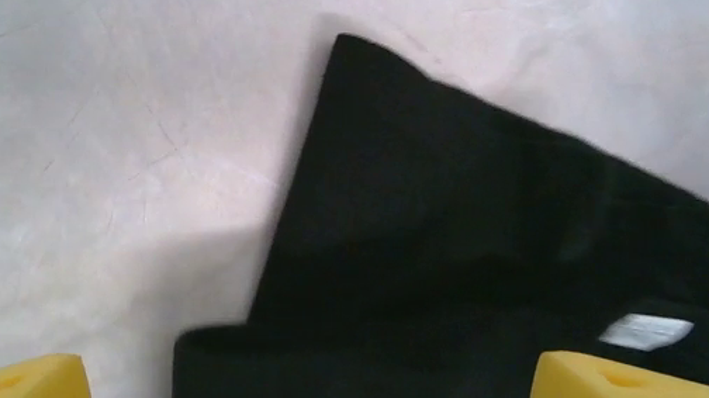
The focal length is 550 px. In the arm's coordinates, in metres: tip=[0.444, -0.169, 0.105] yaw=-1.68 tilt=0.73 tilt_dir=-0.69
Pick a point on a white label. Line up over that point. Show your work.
White label: at (645, 331)
Spot straight below the gripper: (190, 328)
Gap right in the picture: about 0.158 m
Gap up in the picture: about -0.007 m
Picture right, in the arm's axes = (cos(yaw), sin(yaw)) = (cos(-1.68), sin(-1.68)) = (-0.109, -0.994)
Picture up, in the arm's axes = (-sin(yaw), cos(yaw)) = (0.994, -0.109)
Move = gap right * picture right + gap up * picture up = 0.158 * (-0.109, -0.994) + (-0.007) * (0.994, -0.109) = (-0.024, -0.156) m
Target = tip + move = (0.444, -0.169) + (-0.024, -0.156) = (0.420, -0.325) m
Distance to move = sqrt((-0.024)^2 + (-0.156)^2) = 0.158 m
Lined up before moving (within 0.02 m)? 0.158 >= 0.02, so no
